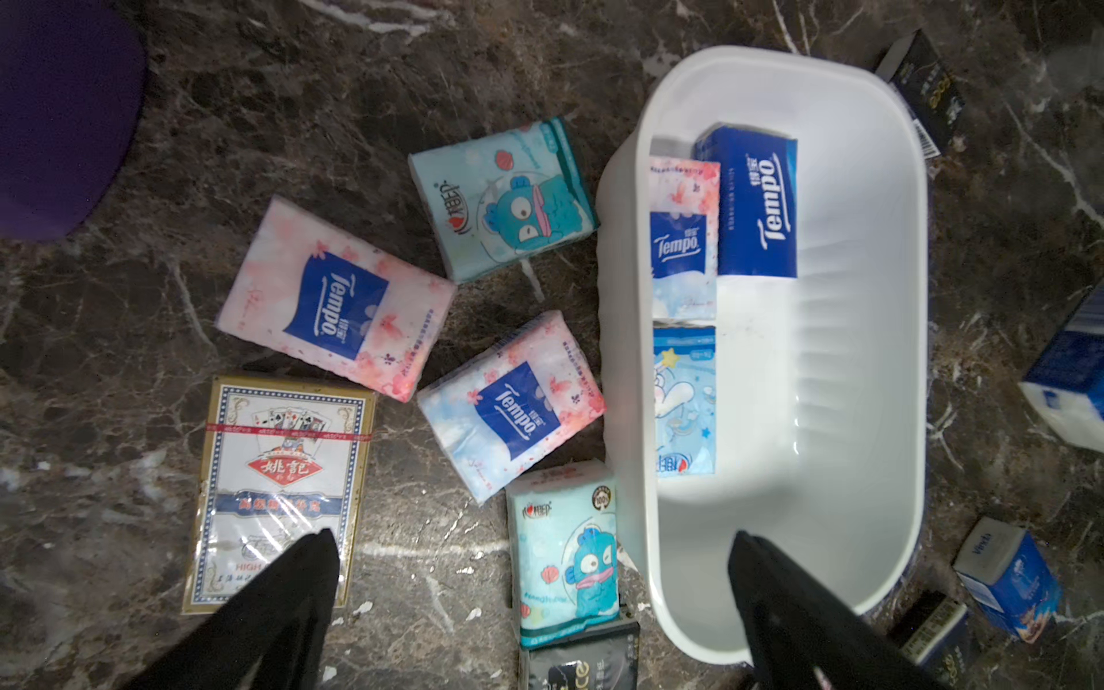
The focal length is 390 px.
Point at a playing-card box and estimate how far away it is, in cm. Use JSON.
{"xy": [289, 432], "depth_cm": 15.6}
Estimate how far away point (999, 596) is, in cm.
29.1
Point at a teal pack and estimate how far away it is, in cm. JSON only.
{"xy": [500, 185], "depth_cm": 16.7}
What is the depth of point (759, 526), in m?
0.236
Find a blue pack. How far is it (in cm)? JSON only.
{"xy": [684, 346], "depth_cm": 19.3}
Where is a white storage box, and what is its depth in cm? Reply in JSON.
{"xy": [822, 338], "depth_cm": 24.0}
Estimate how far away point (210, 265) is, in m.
0.162
